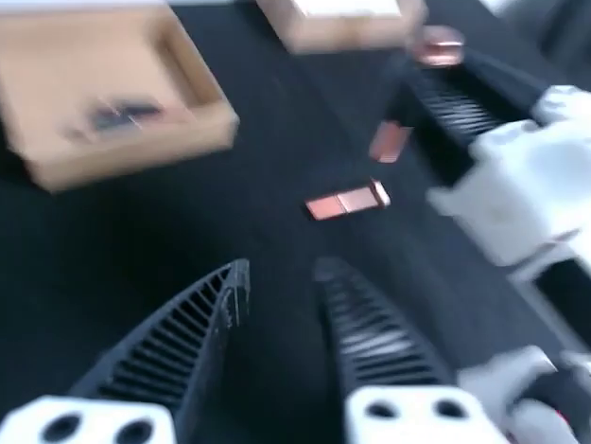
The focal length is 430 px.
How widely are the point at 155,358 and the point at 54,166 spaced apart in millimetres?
282

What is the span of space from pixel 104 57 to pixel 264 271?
0.245 metres

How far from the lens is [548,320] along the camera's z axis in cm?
39.4

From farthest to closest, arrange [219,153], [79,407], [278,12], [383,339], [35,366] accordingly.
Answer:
[278,12]
[219,153]
[35,366]
[383,339]
[79,407]

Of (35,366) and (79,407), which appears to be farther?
(35,366)

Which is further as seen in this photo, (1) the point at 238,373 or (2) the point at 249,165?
(2) the point at 249,165

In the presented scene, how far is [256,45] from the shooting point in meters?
0.476

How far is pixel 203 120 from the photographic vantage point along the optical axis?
1.210 feet

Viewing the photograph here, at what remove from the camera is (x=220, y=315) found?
106 mm

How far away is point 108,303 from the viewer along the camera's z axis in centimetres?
29.4

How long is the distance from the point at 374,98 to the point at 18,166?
358 millimetres

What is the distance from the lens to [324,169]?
1.355ft

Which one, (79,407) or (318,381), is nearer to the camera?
(79,407)

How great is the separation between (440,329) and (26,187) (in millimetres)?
344

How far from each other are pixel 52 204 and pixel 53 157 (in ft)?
0.117

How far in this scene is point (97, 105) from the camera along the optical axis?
1.195 feet

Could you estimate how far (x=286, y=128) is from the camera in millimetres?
426

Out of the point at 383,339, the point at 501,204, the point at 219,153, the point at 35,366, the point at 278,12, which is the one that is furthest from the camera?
the point at 278,12

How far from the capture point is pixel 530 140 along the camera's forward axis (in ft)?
0.604

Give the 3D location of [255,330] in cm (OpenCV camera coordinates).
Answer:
(-2.9, 7.9, 31.3)

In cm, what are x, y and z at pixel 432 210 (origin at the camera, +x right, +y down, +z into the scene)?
(13.5, -1.1, 42.7)

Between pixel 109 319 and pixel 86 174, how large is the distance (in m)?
0.119

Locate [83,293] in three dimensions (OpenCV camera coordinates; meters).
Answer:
(-0.145, 0.049, 0.293)
